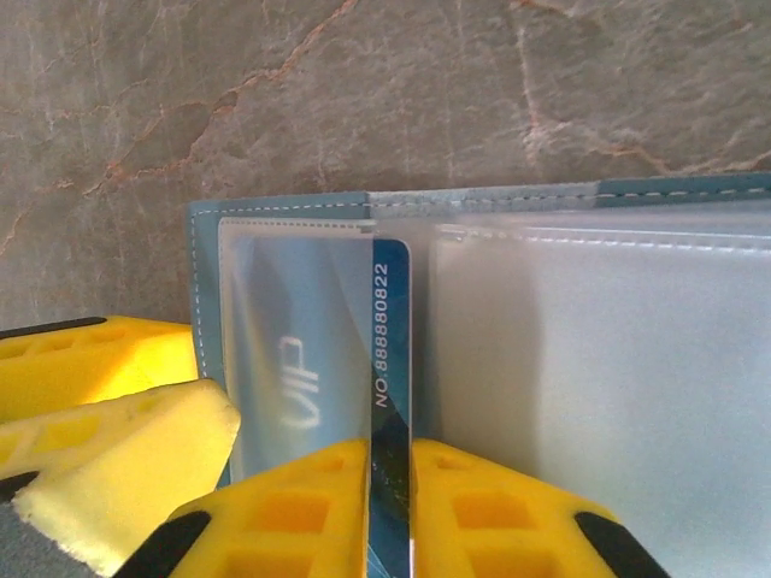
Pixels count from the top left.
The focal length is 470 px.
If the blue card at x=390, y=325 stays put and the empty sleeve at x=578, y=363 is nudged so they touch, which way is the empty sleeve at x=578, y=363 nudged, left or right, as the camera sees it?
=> Left
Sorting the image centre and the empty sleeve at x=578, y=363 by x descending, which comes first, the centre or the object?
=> The object
